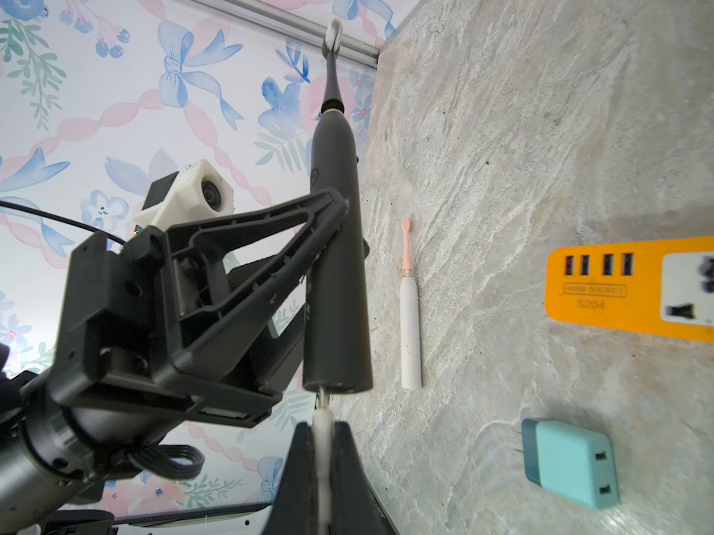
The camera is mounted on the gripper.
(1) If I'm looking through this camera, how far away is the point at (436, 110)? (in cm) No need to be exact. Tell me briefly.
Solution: Depth: 43 cm.
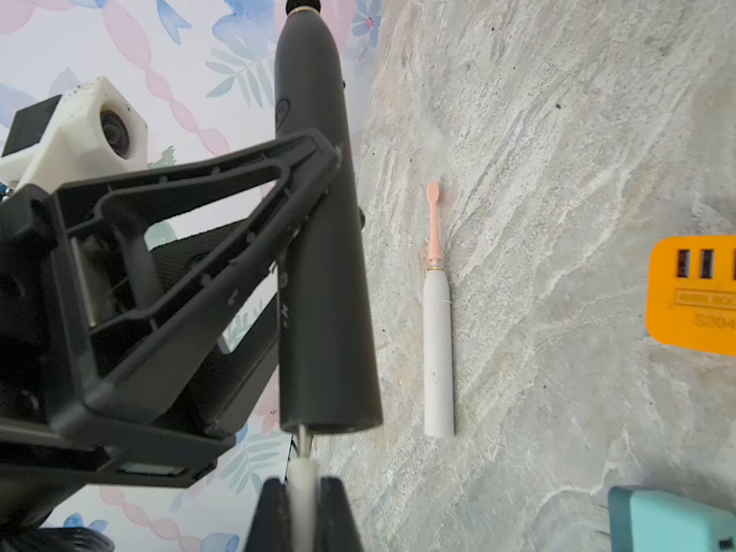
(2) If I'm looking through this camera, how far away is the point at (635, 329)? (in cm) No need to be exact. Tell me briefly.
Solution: Depth: 28 cm.
